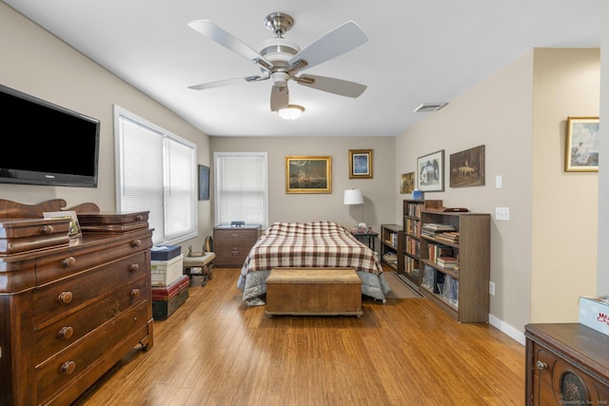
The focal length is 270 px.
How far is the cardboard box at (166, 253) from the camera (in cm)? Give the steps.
Edge pixels: (150, 253), (181, 252)
True size ≈ 33.7 cm
Size in pixels = √((181 - 150)² + (253 - 252)²) = 31 px
Distance = focal length × true size / size in pixels = 270 × 33.7 / 31 = 293.5 cm
